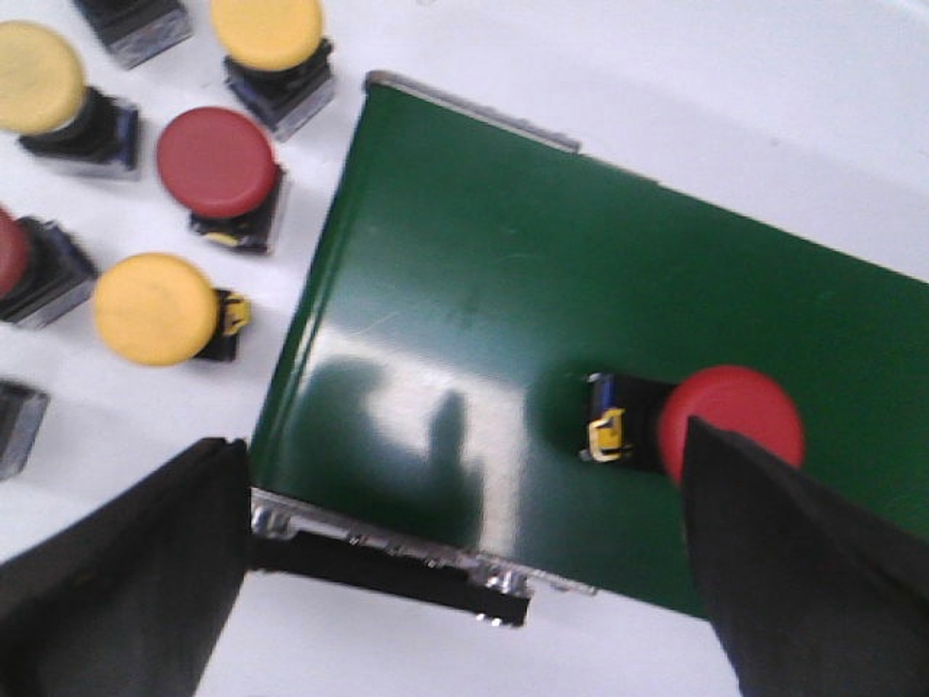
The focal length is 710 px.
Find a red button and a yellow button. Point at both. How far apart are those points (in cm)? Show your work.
Red button: pixel (218, 166), depth ≈ 23.9 cm
Yellow button: pixel (156, 305), depth ≈ 23.3 cm
Difference in the image plane ≈ 5.0 cm
Depth difference = 23.9 − 23.3 = 0.6 cm
Distance = √(difference in the image plane² + depth difference²) = √(5.0² + 0.6²) = 5.0 cm
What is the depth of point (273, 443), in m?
0.239
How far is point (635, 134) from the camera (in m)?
0.346
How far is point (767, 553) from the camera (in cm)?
9.1
